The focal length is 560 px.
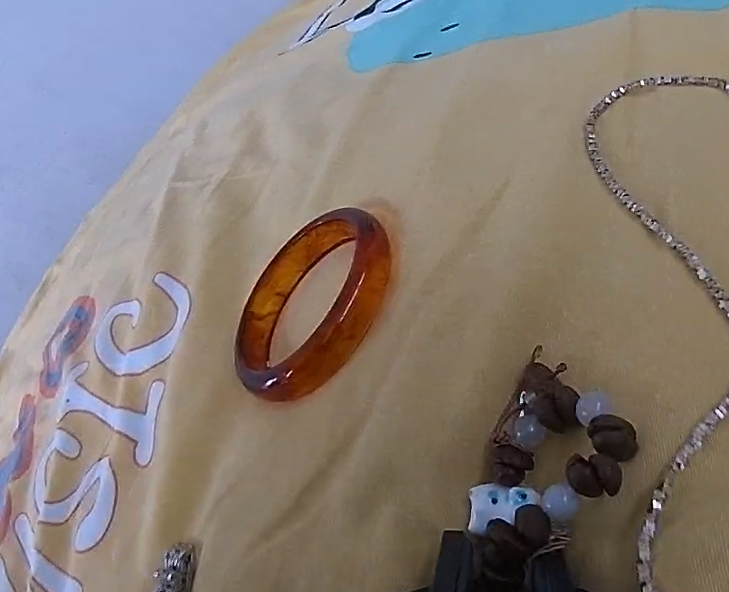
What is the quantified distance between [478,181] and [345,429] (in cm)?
9.2

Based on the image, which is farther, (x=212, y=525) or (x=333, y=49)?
(x=333, y=49)

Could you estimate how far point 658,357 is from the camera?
0.348 feet

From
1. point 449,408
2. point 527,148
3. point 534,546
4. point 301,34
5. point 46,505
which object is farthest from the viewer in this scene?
point 301,34

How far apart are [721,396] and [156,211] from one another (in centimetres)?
37.9

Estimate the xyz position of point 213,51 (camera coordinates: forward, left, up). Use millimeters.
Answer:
(1774, 562, 860)

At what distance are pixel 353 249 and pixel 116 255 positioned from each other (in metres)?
0.279

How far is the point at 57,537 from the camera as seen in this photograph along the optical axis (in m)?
0.218

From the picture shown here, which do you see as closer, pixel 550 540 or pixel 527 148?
pixel 550 540

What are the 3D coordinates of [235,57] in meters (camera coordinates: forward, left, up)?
(0.739, 0.198, 0.344)

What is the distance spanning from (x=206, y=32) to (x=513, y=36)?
1828mm

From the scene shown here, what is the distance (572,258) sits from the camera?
13.8cm

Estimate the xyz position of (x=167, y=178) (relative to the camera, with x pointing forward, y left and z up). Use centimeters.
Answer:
(43.7, 16.5, 10.1)

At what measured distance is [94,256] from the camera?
0.469 meters

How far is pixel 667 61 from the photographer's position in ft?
0.553

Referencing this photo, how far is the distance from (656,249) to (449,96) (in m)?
0.140

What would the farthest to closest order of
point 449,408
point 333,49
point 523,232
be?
point 333,49, point 523,232, point 449,408

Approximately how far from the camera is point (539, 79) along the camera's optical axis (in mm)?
203

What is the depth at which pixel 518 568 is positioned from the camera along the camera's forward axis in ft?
0.307

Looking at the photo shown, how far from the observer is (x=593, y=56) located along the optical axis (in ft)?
0.637

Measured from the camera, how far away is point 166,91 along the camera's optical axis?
1.652 meters

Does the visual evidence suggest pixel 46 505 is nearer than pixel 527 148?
No

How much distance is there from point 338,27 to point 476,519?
0.465 meters
